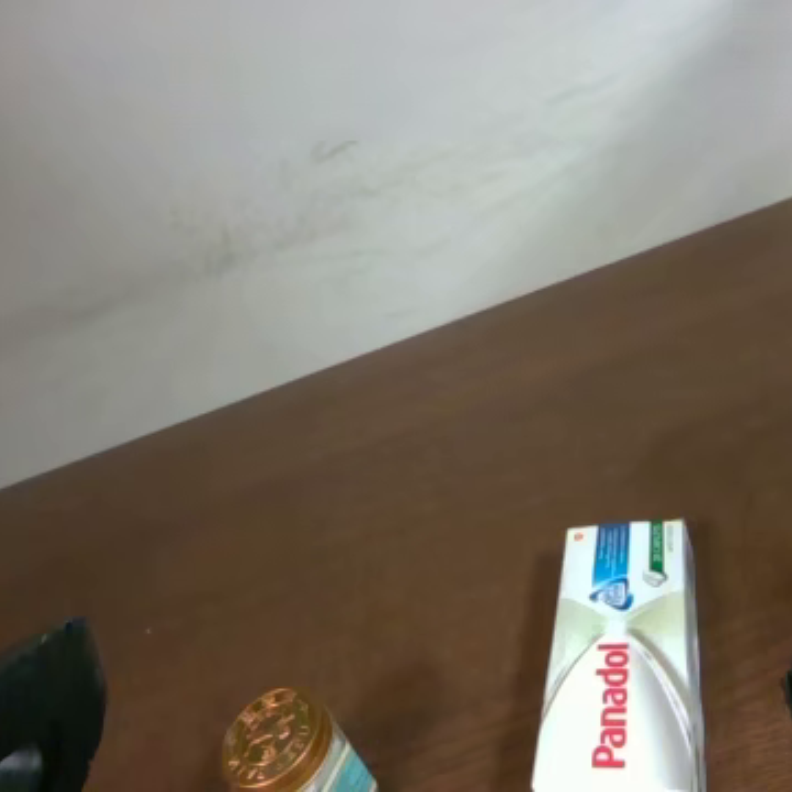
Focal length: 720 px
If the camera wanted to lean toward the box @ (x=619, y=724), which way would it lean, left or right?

Right

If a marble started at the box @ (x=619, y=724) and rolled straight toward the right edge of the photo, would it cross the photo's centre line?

No

